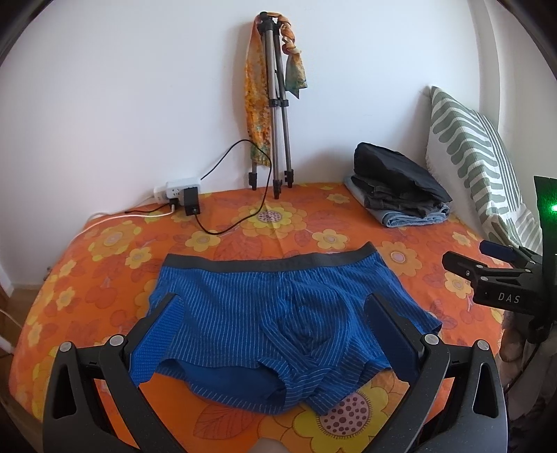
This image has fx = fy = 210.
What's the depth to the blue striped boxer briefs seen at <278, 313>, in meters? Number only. 0.257
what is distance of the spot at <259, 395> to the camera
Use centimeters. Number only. 16.4
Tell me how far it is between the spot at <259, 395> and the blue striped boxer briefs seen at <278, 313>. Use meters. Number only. 0.111
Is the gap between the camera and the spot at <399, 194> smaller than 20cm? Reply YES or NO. NO.
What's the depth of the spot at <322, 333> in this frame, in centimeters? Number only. 22.9
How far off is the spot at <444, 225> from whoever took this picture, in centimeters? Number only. 45.2
